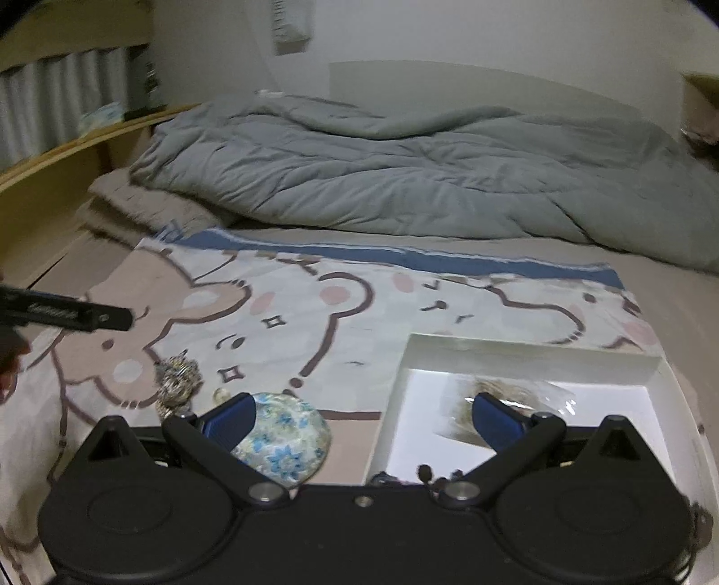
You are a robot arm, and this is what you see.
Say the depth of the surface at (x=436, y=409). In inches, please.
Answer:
12.6 in.
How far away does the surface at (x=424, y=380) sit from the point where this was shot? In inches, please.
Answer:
13.8 in.
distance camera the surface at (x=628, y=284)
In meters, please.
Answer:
0.500 m.
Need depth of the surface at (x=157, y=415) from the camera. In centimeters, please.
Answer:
31.1 cm.
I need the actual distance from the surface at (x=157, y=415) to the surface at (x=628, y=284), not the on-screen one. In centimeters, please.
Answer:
78.5 cm.
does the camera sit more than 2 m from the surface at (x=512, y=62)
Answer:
No.
